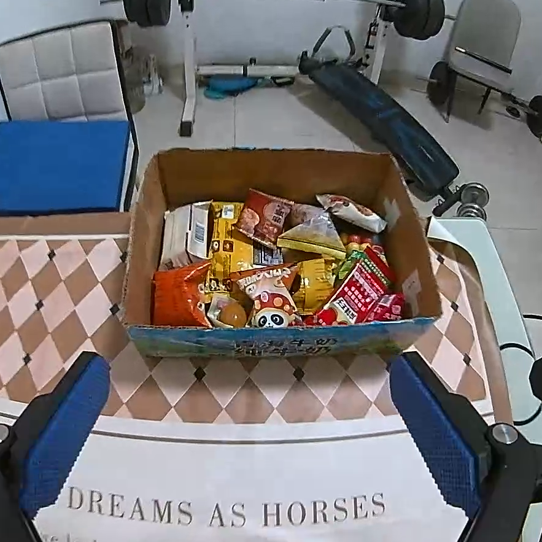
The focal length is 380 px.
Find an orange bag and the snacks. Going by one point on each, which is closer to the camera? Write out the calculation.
Orange bag: pixel (178, 294), depth ≈ 41.6 cm
Snacks: pixel (276, 261), depth ≈ 47.4 cm
Depths: 41.6 < 47.4
Answer: orange bag
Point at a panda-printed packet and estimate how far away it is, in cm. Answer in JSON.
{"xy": [267, 301], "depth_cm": 42.6}
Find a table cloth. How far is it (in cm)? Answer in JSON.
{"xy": [12, 298], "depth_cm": 47.1}
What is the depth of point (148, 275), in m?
0.442
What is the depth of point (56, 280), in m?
0.491
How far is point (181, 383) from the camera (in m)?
0.418
